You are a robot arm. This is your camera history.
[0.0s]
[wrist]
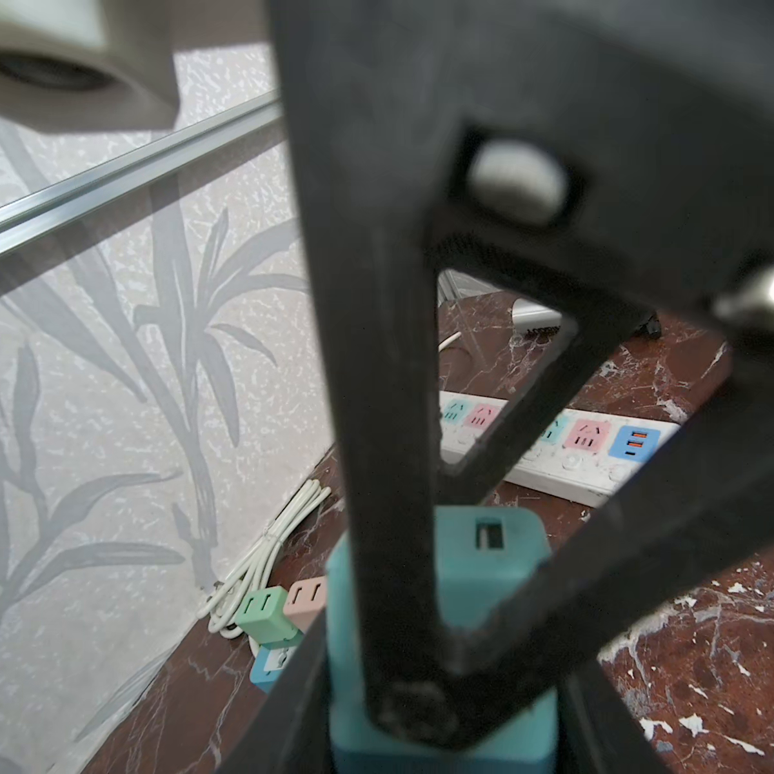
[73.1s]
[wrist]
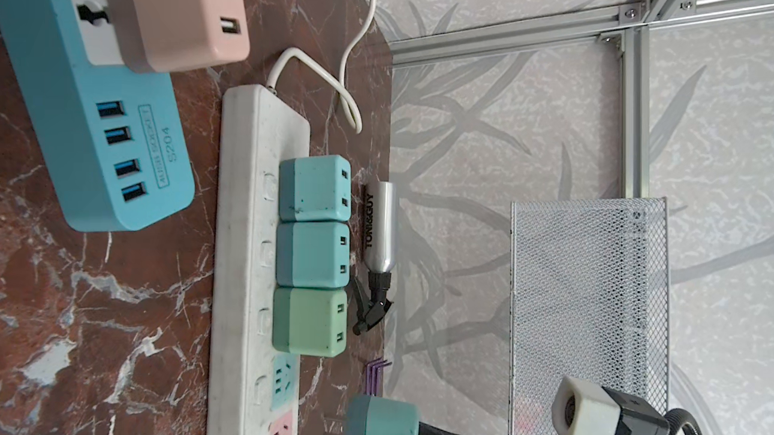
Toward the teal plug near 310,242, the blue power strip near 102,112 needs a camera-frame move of 0.08 m to the right, 0.05 m down and 0.11 m forward.
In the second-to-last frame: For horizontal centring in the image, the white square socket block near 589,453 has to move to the left.
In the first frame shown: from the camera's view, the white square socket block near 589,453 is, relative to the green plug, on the right.
